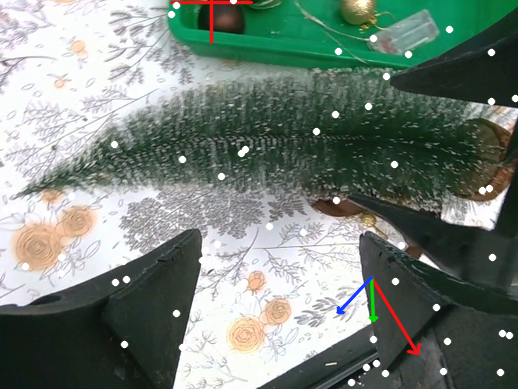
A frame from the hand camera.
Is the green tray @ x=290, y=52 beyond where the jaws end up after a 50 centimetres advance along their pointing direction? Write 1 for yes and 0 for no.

0

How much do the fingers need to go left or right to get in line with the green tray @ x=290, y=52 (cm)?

0.7 centimetres to the right, approximately.

